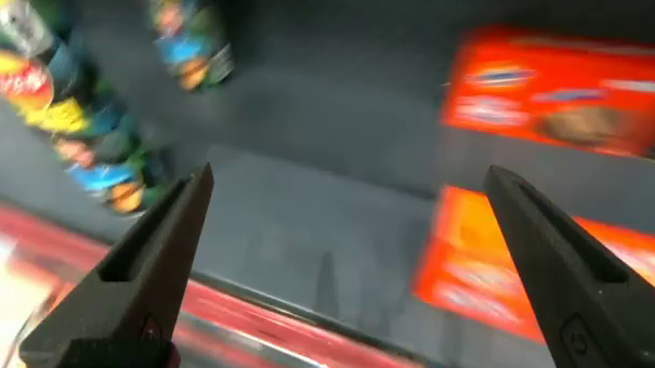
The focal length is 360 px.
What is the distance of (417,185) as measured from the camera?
1.150 ft

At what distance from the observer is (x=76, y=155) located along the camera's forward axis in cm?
27.6

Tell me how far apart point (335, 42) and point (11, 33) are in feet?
1.065

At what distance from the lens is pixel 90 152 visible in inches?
10.90

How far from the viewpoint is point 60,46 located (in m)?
0.228

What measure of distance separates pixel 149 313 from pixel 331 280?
231mm

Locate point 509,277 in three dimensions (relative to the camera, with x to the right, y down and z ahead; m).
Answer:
(0.120, 0.062, 0.232)

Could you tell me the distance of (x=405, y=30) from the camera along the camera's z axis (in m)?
0.408

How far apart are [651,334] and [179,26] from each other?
1.487ft

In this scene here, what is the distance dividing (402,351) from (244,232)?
0.552ft

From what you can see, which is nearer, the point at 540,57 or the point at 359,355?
the point at 359,355

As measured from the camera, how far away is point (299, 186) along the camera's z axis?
1.169 feet

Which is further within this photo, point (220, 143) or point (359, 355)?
point (220, 143)

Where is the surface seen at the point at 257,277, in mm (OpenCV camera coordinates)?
(-60, 80, 301)

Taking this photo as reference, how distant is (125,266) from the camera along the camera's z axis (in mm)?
81

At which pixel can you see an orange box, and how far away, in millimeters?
(480, 261), 236 millimeters

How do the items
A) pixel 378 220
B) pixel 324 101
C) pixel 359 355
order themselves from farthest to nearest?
pixel 324 101
pixel 378 220
pixel 359 355

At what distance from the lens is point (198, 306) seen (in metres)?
0.308
